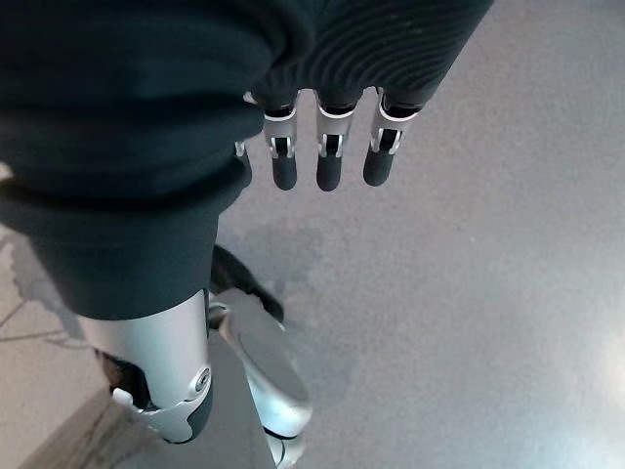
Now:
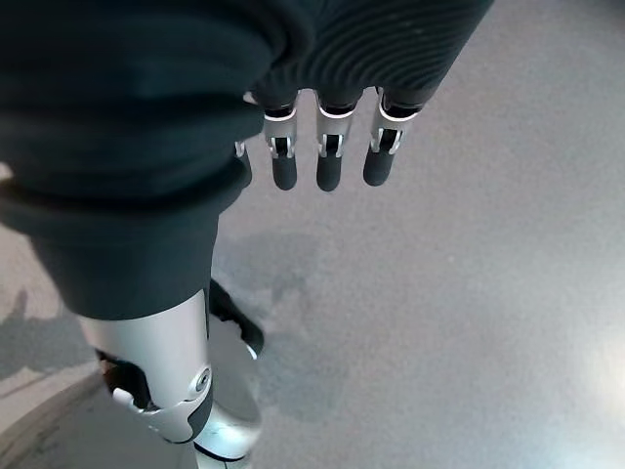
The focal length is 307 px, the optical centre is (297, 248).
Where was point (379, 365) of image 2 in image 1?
[396, 343]
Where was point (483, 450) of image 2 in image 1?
[499, 429]
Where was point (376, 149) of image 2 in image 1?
on the gripper
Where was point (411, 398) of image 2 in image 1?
[428, 375]
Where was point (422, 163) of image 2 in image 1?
[444, 142]
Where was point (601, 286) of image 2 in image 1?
[623, 269]
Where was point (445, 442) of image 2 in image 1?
[461, 419]
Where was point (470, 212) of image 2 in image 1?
[492, 192]
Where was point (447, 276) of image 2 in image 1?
[467, 256]
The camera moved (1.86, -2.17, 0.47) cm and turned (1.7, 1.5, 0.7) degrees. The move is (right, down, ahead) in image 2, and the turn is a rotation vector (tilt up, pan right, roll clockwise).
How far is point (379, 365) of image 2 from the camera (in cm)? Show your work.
Match in image 1: (396, 343)
Lens distortion: small
Corrected for the turn = (396, 343) rotated by (-1.7, -1.5, -0.7) degrees = (389, 351)
Disparity in y = 351 - 365 = -14 px
Pixels from centre = 351 - 248 = 103 px
Depth = (focal length · move down - pixels from centre · move ahead) / disparity = (307 · (-2.17) - 103 · 0.47) / (-14) = (-666.19 - 48.41) / (-14) = -714.6 / (-14) = 51.0 cm
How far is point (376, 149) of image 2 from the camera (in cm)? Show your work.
Match in image 1: it moves with the camera, so can't triangulate
Estimated depth ≈ 17.0 cm
